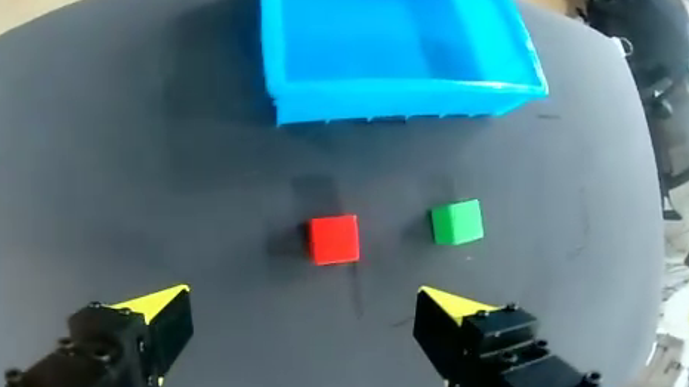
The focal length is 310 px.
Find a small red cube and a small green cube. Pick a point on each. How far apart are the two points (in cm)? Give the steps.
Small red cube: pixel (333, 238), depth ≈ 19.8 cm
Small green cube: pixel (457, 222), depth ≈ 20.7 cm
Offset across the image ≈ 9.4 cm
Depth offset = 20.7 - 19.8 = 0.9 cm
Distance = sqrt(offset across the image^2 + depth offset^2) = sqrt(9.4^2 + 0.9^2) = 9.4 cm
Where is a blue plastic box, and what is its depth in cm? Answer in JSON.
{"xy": [388, 24], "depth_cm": 26.2}
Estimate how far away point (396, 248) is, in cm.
22.8
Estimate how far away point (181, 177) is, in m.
0.225
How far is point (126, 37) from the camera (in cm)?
24.3
